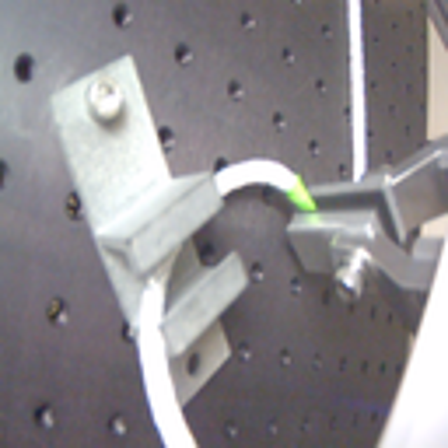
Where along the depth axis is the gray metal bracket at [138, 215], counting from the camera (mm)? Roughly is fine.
97
